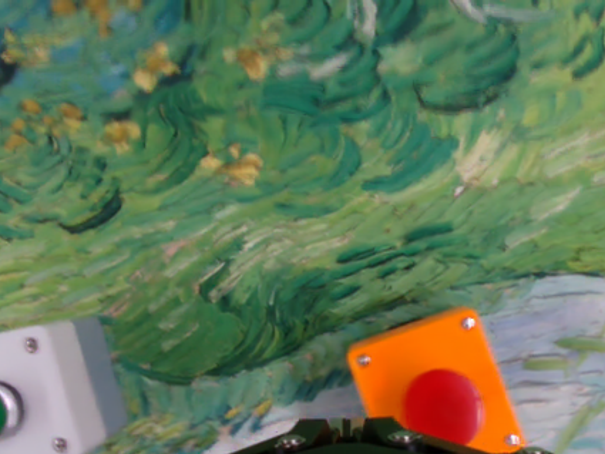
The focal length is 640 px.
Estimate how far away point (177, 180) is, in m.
0.40
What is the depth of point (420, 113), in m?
0.40
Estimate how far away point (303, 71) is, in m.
0.40
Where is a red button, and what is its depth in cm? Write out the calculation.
Pixel: (442, 403)
Edge pixels: (407, 393), (482, 416)
Span in pixels = √((482 − 407)² + (416 − 393)²) = 78 px
True span ≈ 3.7 cm
Depth = focal length × true span ÷ span in pixels = 640 × 3.7 ÷ 78 = 30.4 cm
